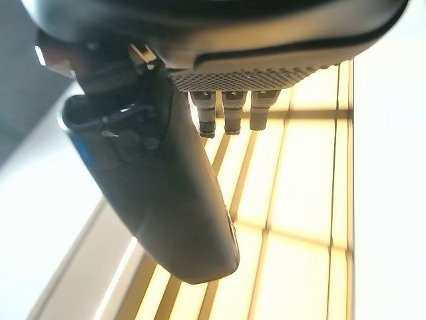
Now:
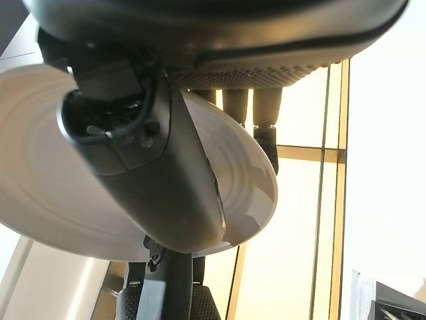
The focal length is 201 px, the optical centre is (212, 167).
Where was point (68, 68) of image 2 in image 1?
on the gripper
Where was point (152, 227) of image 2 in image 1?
on the gripper
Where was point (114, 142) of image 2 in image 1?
on the gripper
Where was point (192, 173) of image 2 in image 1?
moved
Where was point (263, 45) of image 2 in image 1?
on the gripper
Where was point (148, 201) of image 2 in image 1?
on the gripper
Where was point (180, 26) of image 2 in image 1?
on the gripper
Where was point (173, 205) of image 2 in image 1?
on the gripper
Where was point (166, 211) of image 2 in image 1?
on the gripper
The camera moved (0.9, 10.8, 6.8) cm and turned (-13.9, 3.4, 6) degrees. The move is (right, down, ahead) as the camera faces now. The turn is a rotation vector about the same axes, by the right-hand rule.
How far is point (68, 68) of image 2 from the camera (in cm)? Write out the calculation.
Same point in image 1: it moves with the camera, so can't triangulate
Estimated depth ~ 5.0 cm
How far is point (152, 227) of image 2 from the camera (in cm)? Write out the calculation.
Same point in image 1: it moves with the camera, so can't triangulate
Estimated depth ~ 8.0 cm
